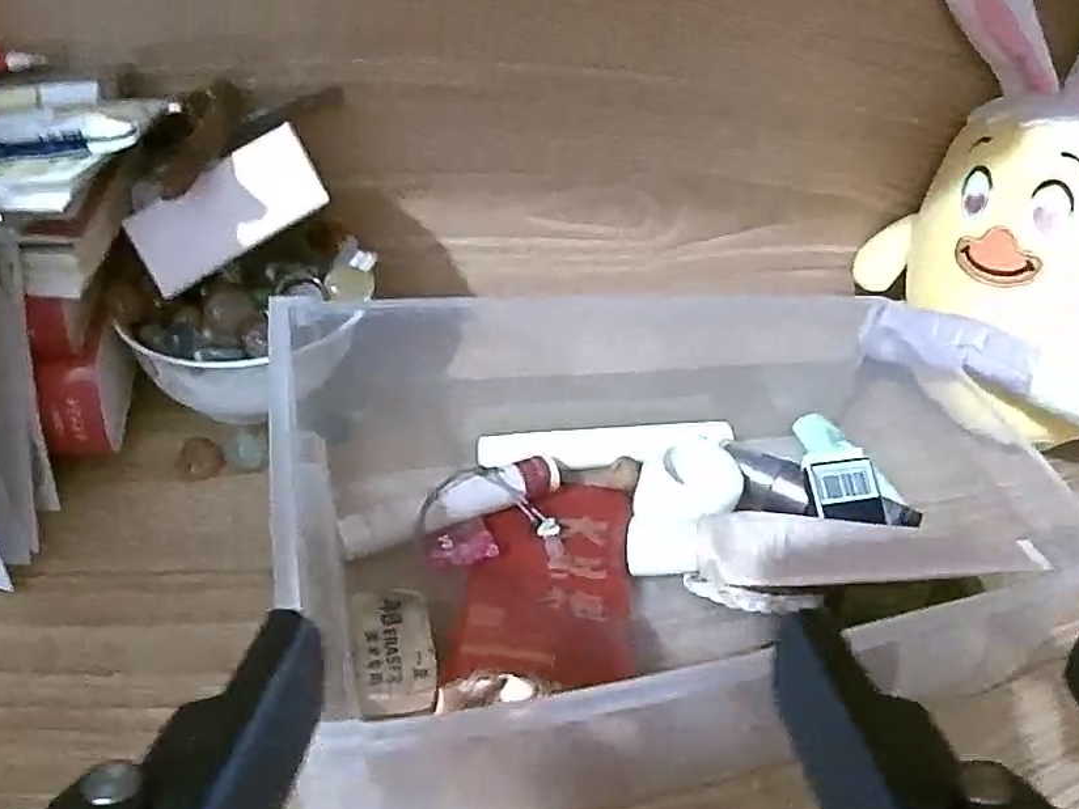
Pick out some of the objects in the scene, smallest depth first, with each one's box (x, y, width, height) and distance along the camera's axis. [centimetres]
- red packet: [441, 486, 195, 204]; 24.8 cm
- red book: [34, 313, 102, 144]; 25.6 cm
- pink sticky note: [124, 123, 206, 174]; 26.6 cm
- white bowl: [115, 318, 241, 105]; 27.9 cm

